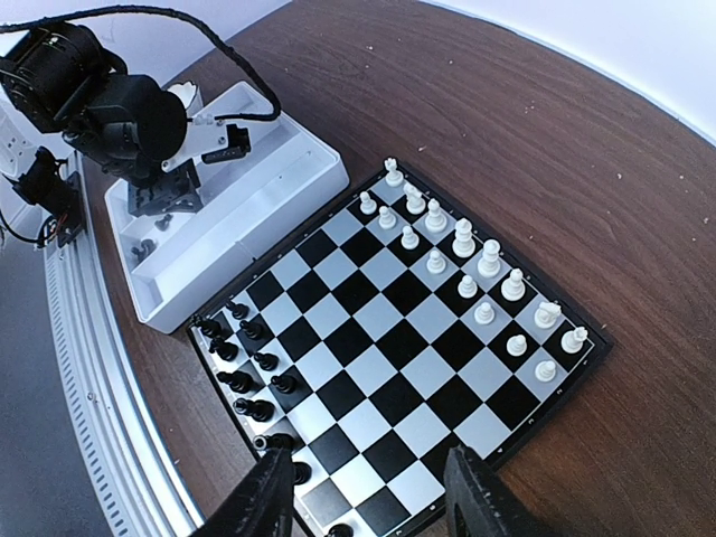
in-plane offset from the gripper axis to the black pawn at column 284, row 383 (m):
left by 0.07 / down by 0.12
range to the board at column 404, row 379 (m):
0.29
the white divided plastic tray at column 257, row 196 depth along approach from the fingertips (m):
0.36
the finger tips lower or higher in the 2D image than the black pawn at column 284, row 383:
lower
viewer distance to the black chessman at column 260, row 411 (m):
0.29
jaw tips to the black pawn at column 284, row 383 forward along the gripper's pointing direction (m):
0.17
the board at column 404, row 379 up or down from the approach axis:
down
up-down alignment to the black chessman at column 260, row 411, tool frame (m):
down by 0.14
